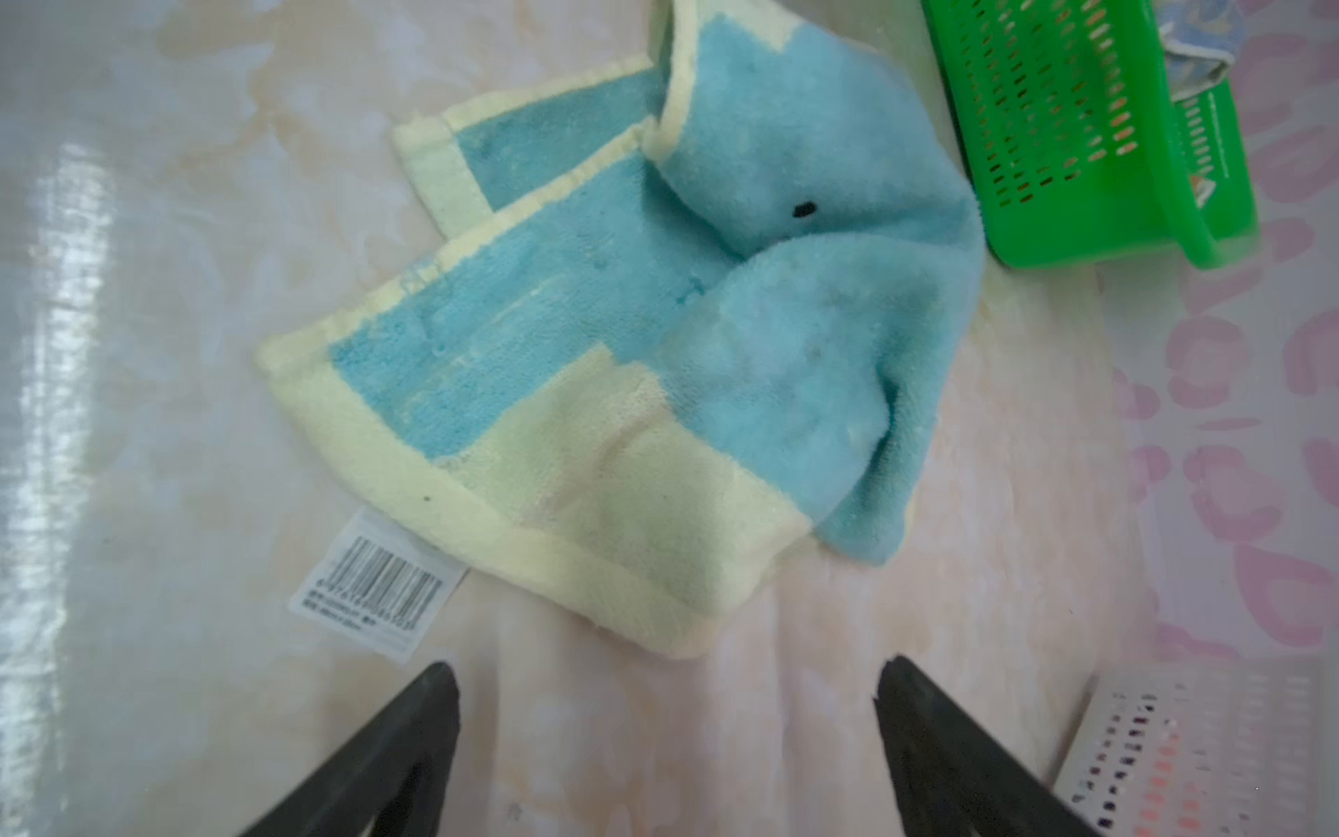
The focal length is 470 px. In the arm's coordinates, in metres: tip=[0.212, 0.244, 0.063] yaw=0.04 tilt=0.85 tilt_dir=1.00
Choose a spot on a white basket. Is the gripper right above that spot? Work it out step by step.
White basket: pixel (1197, 748)
Where the gripper would land: (561, 633)
Error right in the image ≈ 0.311 m
Error up in the image ≈ -0.078 m
Image right, in the arm's axes = (cos(yaw), sin(yaw)) = (cos(0.04), sin(0.04)) = (0.999, 0.040)
Image up, in the arm's axes = (-sin(yaw), cos(yaw)) = (-0.040, 0.999)
Move = error right × image right + error up × image up = 0.311 × (0.999, 0.040) + (-0.078) × (-0.040, 0.999) = (0.314, -0.065) m
Goal = tip + move = (0.212, 0.244) + (0.314, -0.065) = (0.526, 0.179) m
Length of the move = √(0.314² + (-0.065)²) = 0.321 m
Lined up (within 0.02 m)? 0.321 ≥ 0.02, so no
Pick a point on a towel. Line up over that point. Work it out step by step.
Towel: pixel (634, 390)
Where the gripper would land: (561, 633)
Error right in the image ≈ 0.011 m
Error up in the image ≈ 0.065 m
Image right, in the arm's axes = (cos(yaw), sin(yaw)) = (cos(0.04), sin(0.04)) = (0.999, 0.040)
Image up, in the arm's axes = (-sin(yaw), cos(yaw)) = (-0.040, 0.999)
Move = error right × image right + error up × image up = 0.011 × (0.999, 0.040) + 0.065 × (-0.040, 0.999) = (0.008, 0.065) m
Goal = tip + move = (0.212, 0.244) + (0.008, 0.065) = (0.220, 0.309) m
Length of the move = √(0.008² + 0.065²) = 0.065 m
Lined up to begin with (within 0.02 m)? 0.065 ≥ 0.02, so no
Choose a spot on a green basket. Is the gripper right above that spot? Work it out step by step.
Green basket: pixel (1085, 152)
Where the gripper would land: (561, 633)
Error right in the image ≈ 0.262 m
Error up in the image ≈ 0.213 m
Image right, in the arm's axes = (cos(yaw), sin(yaw)) = (cos(0.04), sin(0.04)) = (0.999, 0.040)
Image up, in the arm's axes = (-sin(yaw), cos(yaw)) = (-0.040, 0.999)
Move = error right × image right + error up × image up = 0.262 × (0.999, 0.040) + 0.213 × (-0.040, 0.999) = (0.253, 0.223) m
Goal = tip + move = (0.212, 0.244) + (0.253, 0.223) = (0.465, 0.467) m
Length of the move = √(0.253² + 0.223²) = 0.337 m
Lined up (within 0.02 m)? 0.337 ≥ 0.02, so no
